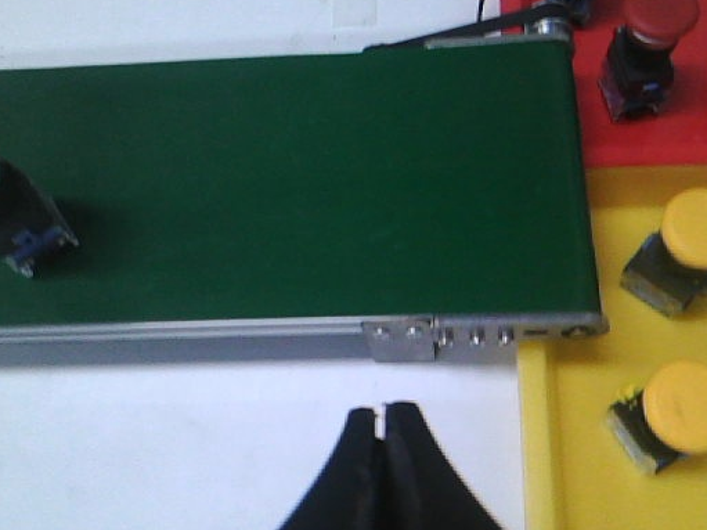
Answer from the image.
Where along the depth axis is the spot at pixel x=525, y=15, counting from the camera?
37.3 centimetres.
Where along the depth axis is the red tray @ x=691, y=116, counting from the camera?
41.0 centimetres.
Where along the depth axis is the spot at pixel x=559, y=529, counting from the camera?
31.8 centimetres.
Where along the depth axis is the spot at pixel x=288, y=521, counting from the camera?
7.9 centimetres.
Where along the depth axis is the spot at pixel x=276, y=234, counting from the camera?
34.0 centimetres.
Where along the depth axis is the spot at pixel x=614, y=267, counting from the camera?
38.3 centimetres.
